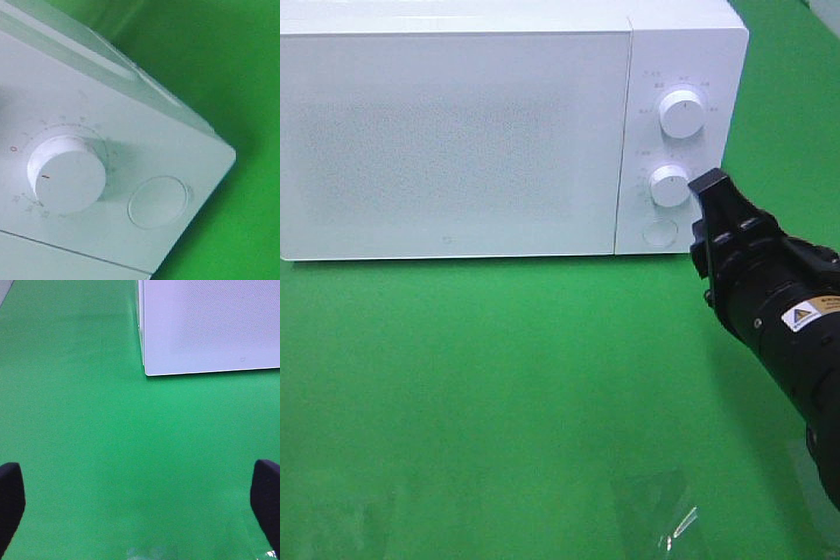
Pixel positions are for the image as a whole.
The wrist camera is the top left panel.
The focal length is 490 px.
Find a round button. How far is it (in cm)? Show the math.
Pixel: (157, 202)
Edge pixels: (131, 221), (183, 185)
Size in pixels = √((183 - 131)² + (221 - 185)²) = 63 px
Actual size ≈ 3.4 cm
Depth = focal length × actual size / size in pixels = 490 × 3.4 / 63 = 26.4 cm
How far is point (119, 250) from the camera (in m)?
0.279
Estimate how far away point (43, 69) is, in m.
0.216
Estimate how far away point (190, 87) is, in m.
0.342
